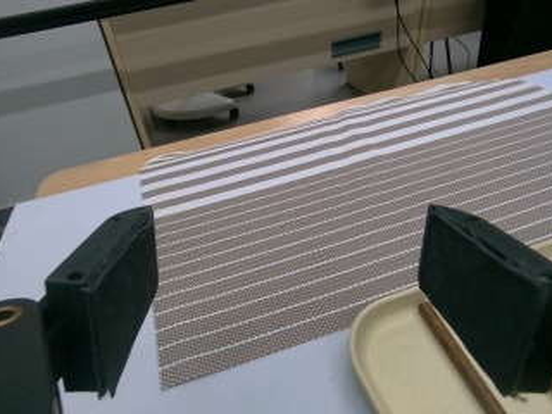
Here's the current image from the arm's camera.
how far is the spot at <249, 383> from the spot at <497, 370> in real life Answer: 142 mm
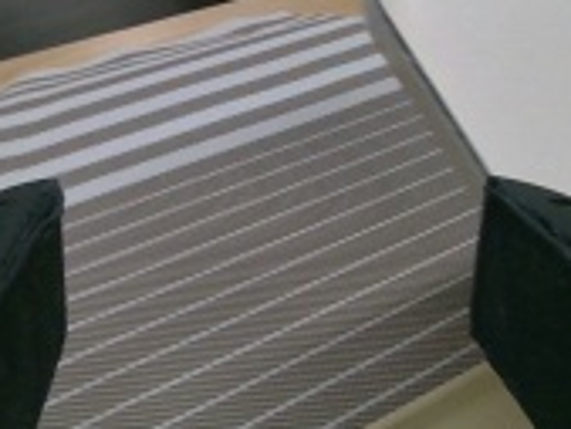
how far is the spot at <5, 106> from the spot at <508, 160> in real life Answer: 259 mm
